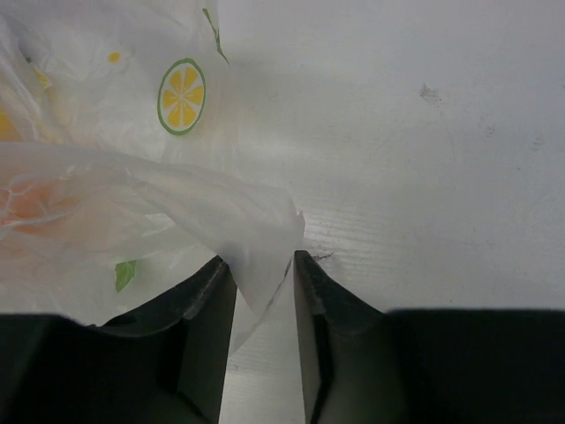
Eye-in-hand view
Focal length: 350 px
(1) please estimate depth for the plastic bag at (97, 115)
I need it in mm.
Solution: Around 323 millimeters.
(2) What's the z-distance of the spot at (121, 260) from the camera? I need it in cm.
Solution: It's 28.9 centimeters away.
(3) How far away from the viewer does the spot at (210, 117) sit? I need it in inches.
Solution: 12.3 inches from the camera.
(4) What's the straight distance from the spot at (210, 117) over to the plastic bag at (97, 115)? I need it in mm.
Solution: Roughly 110 millimeters in a straight line.
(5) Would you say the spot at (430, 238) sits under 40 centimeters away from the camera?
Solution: Yep.
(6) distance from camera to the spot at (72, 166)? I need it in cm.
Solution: 30.1 centimeters from the camera.
